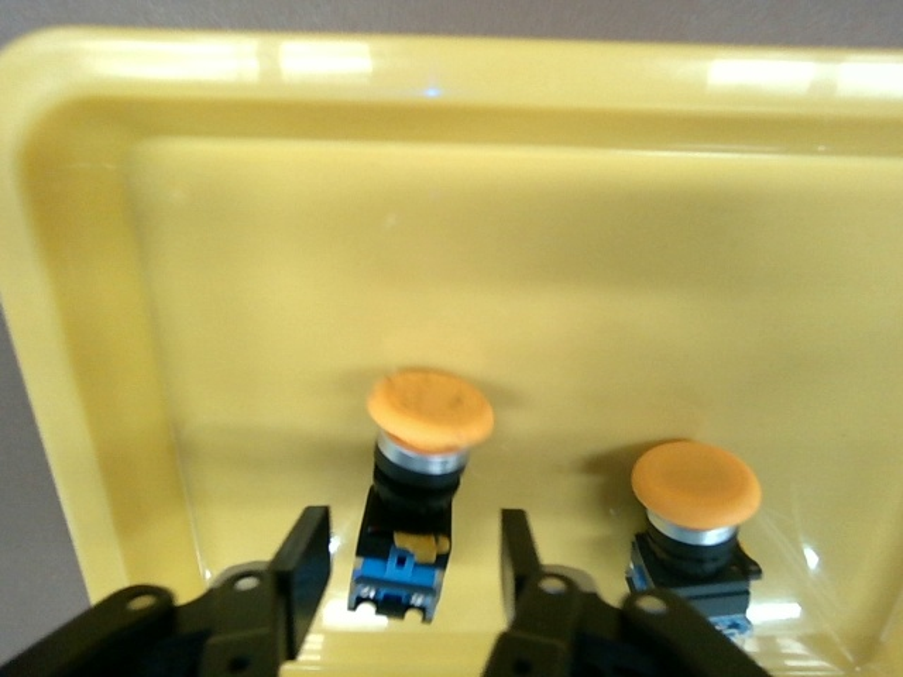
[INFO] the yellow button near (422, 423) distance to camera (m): 0.166
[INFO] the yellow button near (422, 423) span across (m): 0.040
